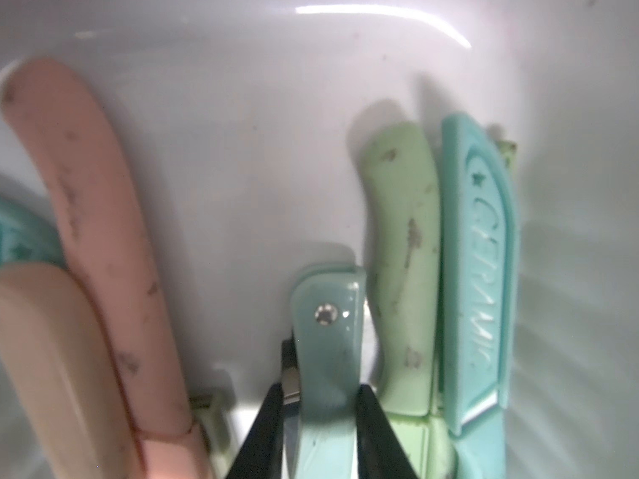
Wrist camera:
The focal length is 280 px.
Input: Distance of the point at (134, 413) relative to the point at (320, 418) in mm? Spell it out.
Output: fifty-two millimetres
Input: Work out how far the point at (134, 413) is from the camera's viewpoint. [mm] Spell it out.
Output: seventy-five millimetres
Input: How far apart are the point at (195, 344) and the point at (357, 414) in real space, point to point in mm? Spell it out.
Output: fifty-three millimetres
Input: Give me the range from the camera to the point at (357, 414). [mm] Spell it out.
Output: eighty-eight millimetres
